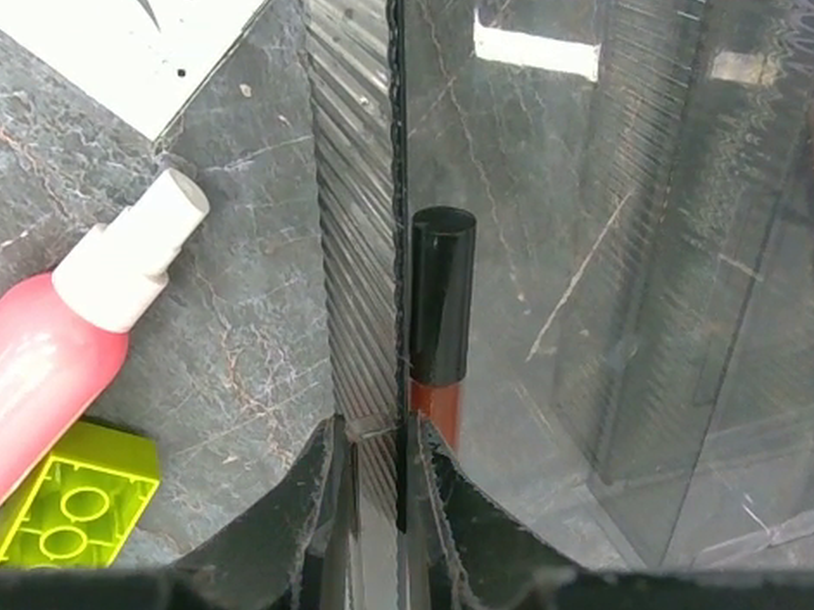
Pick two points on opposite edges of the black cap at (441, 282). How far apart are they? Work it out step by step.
Actual span ~ 3.6 cm
Opposite edges: (439, 386), (444, 206)
Span in pixels = sqrt((444 - 439)**2 + (386 - 206)**2) = 180 px
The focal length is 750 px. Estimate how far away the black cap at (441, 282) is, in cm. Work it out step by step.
Distance = focal length * actual span / span in pixels = 750 * 3.6 / 180 = 15.0 cm
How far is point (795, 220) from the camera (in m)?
0.261
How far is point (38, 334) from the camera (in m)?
0.176
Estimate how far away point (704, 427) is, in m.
0.310
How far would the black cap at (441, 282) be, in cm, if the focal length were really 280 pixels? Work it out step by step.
Distance = focal length * actual span / span in pixels = 280 * 3.6 / 180 = 5.6 cm
